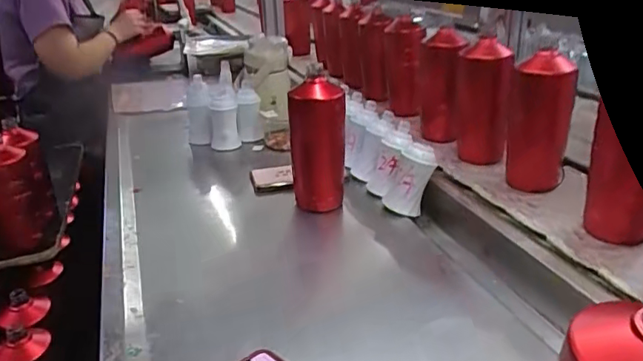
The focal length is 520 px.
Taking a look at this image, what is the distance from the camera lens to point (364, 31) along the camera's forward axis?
49.33 inches

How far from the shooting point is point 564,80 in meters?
0.726

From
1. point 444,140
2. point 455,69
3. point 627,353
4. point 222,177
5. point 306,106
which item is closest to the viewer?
point 627,353

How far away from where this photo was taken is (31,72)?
4.128 ft

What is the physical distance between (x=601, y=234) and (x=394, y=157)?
310 mm

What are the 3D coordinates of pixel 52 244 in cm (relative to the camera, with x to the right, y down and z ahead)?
(-50.0, 11.9, 96.5)

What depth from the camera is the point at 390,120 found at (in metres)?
0.917

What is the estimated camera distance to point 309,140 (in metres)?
0.750

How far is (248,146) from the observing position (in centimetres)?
107.8

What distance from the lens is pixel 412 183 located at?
30.73 inches

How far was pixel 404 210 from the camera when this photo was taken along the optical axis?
79.9 cm

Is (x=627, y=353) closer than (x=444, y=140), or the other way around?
(x=627, y=353)

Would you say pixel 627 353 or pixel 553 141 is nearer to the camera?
pixel 627 353

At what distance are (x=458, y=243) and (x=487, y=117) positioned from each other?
0.241 meters

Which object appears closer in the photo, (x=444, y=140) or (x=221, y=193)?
(x=444, y=140)

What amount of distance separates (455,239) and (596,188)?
204 mm

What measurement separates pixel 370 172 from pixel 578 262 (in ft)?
1.243

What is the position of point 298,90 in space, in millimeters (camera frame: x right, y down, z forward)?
(-33, -131, 756)

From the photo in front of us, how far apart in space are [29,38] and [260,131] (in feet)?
1.843

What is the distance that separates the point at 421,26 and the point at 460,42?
157 millimetres

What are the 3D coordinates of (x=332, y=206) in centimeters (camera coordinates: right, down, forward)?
(1.7, 4.0, 80.3)

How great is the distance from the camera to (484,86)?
0.858m

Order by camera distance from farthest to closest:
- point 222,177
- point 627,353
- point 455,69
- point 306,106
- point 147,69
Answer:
point 147,69 > point 222,177 > point 455,69 > point 306,106 > point 627,353
